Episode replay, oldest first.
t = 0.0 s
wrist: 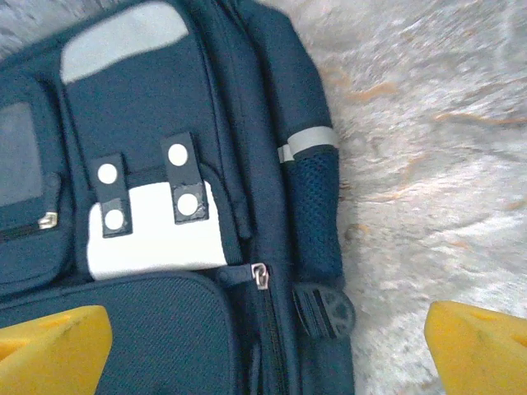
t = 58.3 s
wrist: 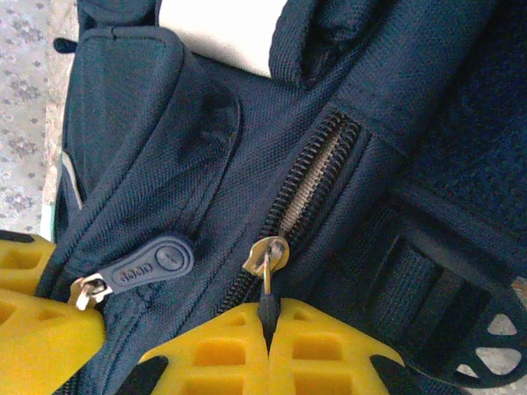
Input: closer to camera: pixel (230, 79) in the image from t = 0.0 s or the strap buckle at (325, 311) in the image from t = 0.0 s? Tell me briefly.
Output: Should be the strap buckle at (325, 311) in the image from t = 0.0 s.
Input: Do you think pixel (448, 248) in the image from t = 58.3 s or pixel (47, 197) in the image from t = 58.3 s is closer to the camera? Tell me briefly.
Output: That's pixel (448, 248) in the image from t = 58.3 s.
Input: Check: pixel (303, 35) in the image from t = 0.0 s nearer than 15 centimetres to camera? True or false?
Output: False.
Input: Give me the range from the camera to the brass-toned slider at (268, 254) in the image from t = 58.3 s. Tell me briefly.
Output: 8.4 centimetres.
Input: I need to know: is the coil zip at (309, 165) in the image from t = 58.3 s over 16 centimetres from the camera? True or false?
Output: False.
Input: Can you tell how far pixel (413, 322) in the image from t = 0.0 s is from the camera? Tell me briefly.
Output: Estimated at 18.3 centimetres.
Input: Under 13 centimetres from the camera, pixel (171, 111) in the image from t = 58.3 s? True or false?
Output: True.
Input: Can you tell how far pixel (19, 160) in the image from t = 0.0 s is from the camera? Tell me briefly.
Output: It's 25.9 centimetres away.
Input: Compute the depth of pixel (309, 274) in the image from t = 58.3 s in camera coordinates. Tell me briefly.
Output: I'd say 9.0 centimetres.
